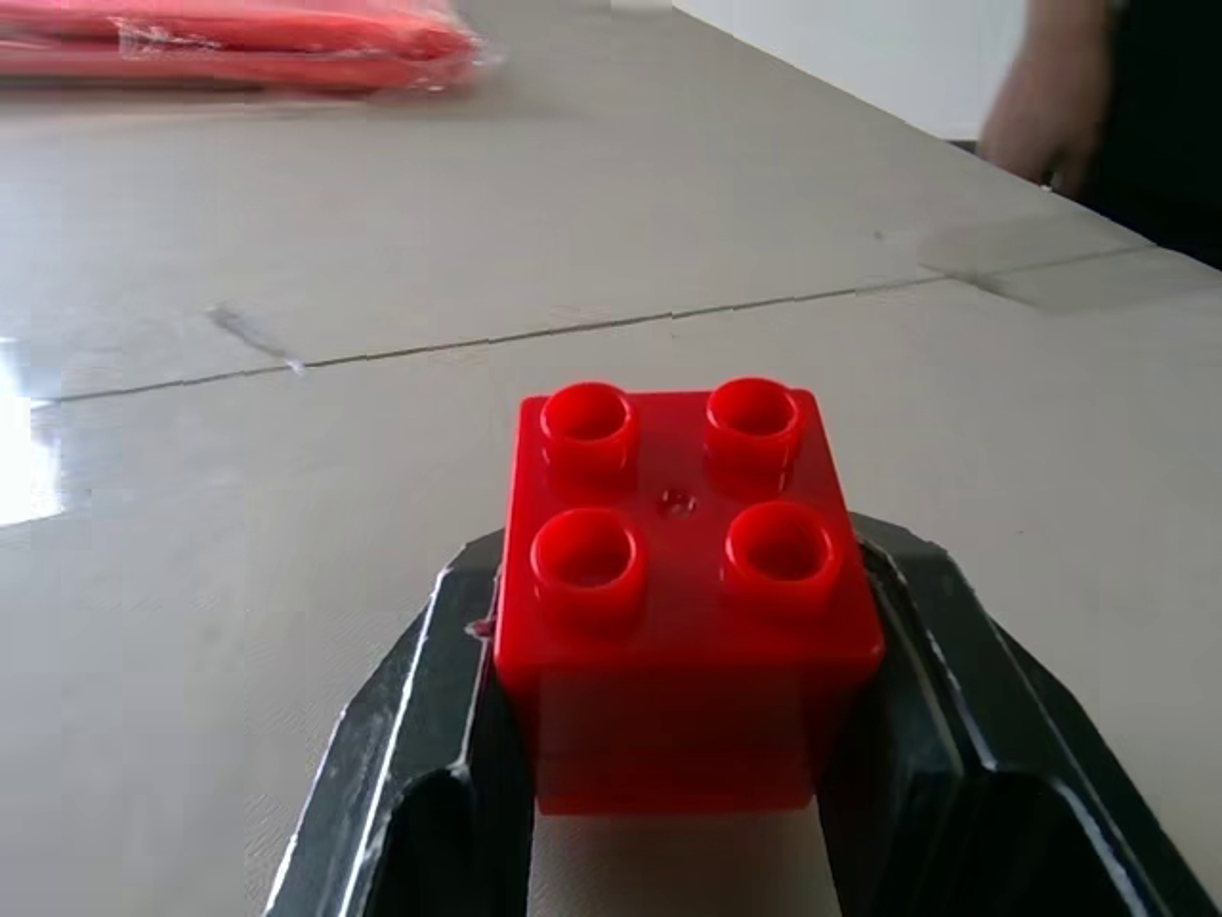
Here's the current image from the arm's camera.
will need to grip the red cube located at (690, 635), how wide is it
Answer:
3.2 cm
